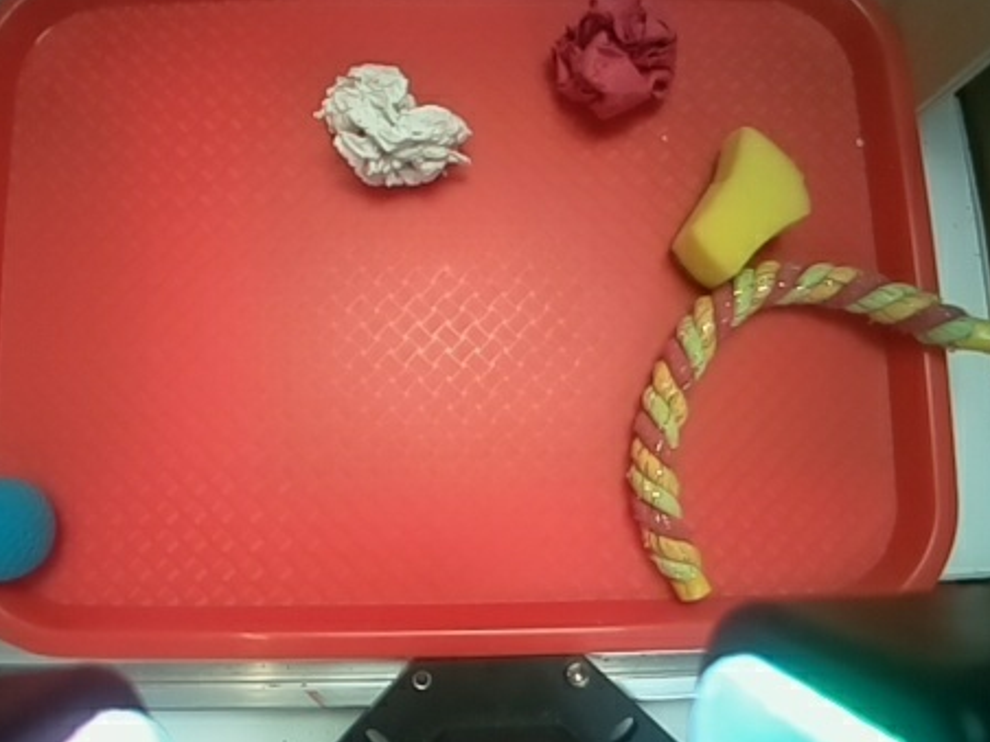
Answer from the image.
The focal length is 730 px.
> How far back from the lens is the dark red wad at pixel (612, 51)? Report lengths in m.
That's 0.274 metres.
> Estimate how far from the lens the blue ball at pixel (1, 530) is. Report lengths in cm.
26.4 centimetres.
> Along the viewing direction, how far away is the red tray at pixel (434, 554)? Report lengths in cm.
It's roughly 28.7 centimetres from the lens.
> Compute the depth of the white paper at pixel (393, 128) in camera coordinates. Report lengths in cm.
The white paper at pixel (393, 128) sits about 28.5 centimetres away.
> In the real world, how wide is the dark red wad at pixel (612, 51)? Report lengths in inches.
Around 1.9 inches, I'd say.
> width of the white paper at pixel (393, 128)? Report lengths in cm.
Somewhere near 3.7 centimetres.
